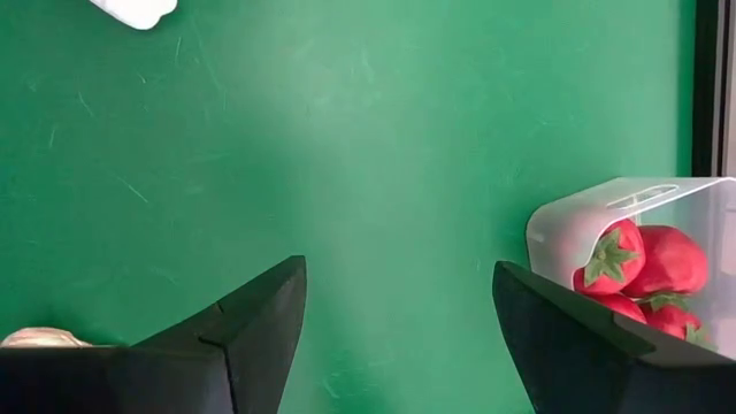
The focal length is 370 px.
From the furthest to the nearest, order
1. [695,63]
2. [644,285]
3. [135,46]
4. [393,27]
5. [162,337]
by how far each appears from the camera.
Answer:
[695,63] → [644,285] → [393,27] → [135,46] → [162,337]

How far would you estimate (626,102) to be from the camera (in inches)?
13.02

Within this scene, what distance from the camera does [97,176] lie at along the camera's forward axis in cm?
24.0

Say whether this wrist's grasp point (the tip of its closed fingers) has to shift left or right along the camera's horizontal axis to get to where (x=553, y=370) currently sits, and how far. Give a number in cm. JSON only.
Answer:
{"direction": "right", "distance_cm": 2.9}

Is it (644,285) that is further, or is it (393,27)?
(644,285)

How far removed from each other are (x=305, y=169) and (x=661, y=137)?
33.3cm

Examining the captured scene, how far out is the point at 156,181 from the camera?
24.9cm

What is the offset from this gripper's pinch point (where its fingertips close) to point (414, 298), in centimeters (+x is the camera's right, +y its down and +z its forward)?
(2.9, 5.7, 20.6)

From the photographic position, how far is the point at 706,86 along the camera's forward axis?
33.9 cm

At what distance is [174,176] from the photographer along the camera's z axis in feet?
0.825

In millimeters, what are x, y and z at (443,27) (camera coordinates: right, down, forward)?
(56, -136, 278)

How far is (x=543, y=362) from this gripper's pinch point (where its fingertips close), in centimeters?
4.2

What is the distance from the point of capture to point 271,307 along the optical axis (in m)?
0.076

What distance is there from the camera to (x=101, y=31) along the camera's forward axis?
0.226 meters

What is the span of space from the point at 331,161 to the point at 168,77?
0.393 feet

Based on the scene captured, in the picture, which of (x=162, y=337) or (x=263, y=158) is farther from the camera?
(x=263, y=158)

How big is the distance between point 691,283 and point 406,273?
0.223 meters

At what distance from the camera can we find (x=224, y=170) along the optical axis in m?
0.259

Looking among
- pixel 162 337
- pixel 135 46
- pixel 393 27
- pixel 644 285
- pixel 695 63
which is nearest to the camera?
pixel 162 337

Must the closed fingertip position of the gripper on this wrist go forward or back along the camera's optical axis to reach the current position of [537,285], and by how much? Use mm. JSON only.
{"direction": "back", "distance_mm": 23}

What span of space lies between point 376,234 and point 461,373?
161 mm

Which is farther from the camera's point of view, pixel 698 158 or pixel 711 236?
pixel 698 158

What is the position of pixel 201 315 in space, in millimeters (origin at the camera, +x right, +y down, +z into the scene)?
(-31, 20, 69)

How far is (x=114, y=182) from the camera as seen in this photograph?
0.797 ft

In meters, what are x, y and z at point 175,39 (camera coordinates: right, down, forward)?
(-0.123, -0.108, 0.237)

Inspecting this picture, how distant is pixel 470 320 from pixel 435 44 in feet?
0.766

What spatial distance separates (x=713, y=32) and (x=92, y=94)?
1.616 ft
